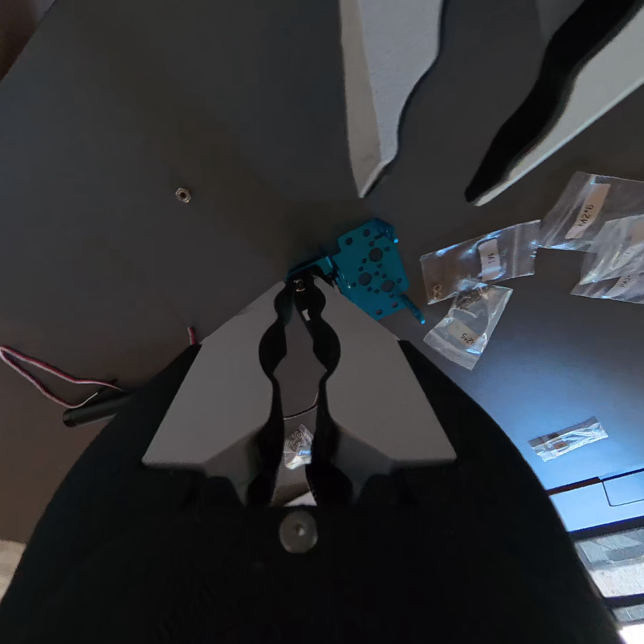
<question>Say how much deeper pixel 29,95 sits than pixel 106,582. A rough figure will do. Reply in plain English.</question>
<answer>Around 0.08 meters, I think.</answer>
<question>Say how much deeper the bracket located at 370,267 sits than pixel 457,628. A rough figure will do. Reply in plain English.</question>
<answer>Around 0.14 meters, I think.</answer>
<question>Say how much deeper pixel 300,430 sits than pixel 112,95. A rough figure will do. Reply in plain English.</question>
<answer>Around 0.17 meters, I think.</answer>
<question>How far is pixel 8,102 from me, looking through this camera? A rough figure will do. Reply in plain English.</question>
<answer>Looks like 0.13 meters.</answer>
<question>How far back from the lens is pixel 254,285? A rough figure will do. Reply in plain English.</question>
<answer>About 0.20 meters.</answer>
